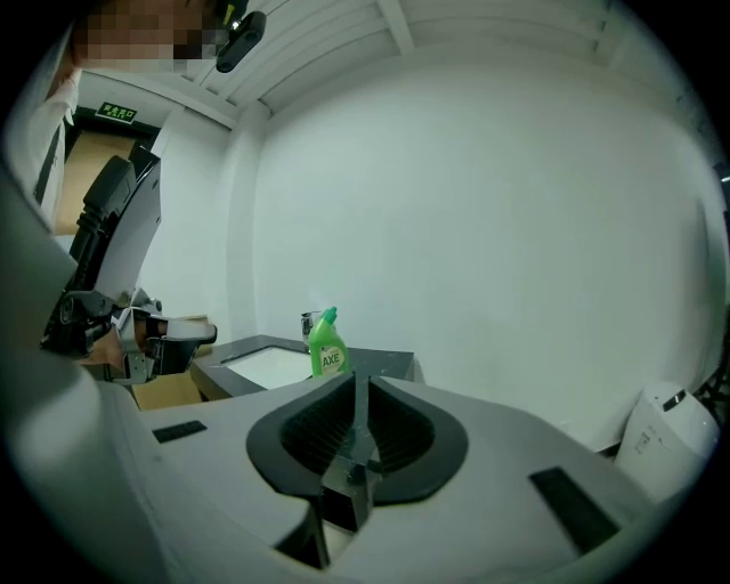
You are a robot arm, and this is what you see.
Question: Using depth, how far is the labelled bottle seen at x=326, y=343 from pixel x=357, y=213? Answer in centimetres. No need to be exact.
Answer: 60

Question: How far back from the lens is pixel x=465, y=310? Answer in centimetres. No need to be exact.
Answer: 58

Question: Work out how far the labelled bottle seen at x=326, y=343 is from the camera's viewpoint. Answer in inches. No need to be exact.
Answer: 14

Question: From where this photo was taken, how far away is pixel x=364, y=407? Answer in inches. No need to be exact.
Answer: 14

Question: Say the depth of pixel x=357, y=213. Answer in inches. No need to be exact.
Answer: 29

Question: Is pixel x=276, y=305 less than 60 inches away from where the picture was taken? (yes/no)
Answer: Yes.

